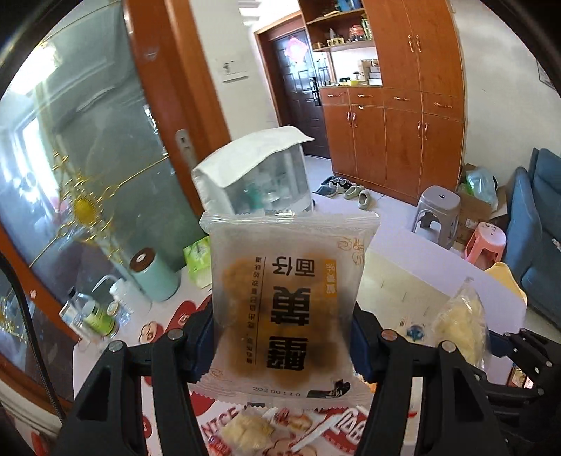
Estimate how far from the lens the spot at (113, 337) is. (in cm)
45.9 cm
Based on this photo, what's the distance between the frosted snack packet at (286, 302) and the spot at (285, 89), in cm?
336.7 cm
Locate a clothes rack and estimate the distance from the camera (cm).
not in the image
